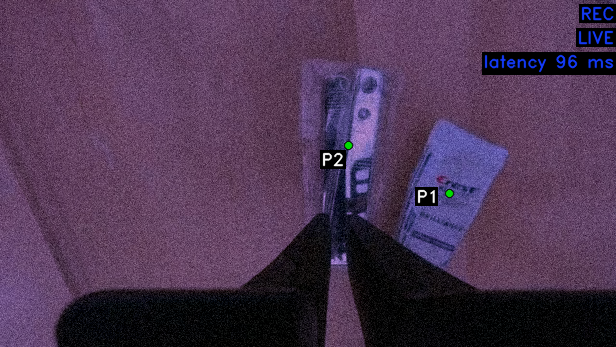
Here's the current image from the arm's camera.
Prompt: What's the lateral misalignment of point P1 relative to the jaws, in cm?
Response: right 4.7

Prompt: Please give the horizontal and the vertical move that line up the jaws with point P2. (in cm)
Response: right 0.5, then up 2.5

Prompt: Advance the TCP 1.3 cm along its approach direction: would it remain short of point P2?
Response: yes

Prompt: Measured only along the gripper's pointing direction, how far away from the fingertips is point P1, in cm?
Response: 2.2

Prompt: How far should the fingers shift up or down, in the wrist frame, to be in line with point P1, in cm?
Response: up 0.5

